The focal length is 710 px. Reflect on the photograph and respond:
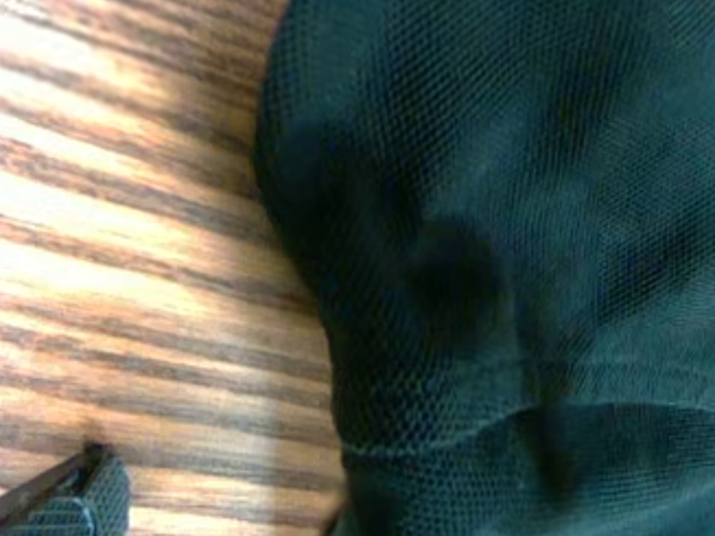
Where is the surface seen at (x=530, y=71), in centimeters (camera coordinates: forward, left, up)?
(8.4, -2.1, 2.4)

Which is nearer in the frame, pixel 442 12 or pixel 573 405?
pixel 442 12

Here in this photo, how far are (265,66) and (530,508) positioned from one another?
7.9cm

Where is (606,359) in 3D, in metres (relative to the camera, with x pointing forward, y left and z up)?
(0.107, -0.039, -0.014)

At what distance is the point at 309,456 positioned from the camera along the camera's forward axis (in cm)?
11.4

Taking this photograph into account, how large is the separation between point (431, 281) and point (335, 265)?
14 millimetres

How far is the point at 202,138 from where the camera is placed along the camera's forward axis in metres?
0.081

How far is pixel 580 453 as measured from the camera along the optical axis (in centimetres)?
11.3

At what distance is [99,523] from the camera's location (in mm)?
97

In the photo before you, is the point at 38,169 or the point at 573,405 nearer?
the point at 38,169

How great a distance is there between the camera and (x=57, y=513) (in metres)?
0.088

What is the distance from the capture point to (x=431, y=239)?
9.1cm

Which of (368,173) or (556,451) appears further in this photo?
(556,451)

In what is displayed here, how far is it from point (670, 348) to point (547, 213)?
38mm

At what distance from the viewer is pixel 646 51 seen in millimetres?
86

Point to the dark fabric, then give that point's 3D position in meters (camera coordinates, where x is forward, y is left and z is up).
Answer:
(678,167), at (0.096, -0.046, 0.014)

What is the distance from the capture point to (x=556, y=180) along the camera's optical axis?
9.3 centimetres

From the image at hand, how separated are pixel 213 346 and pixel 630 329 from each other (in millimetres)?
61
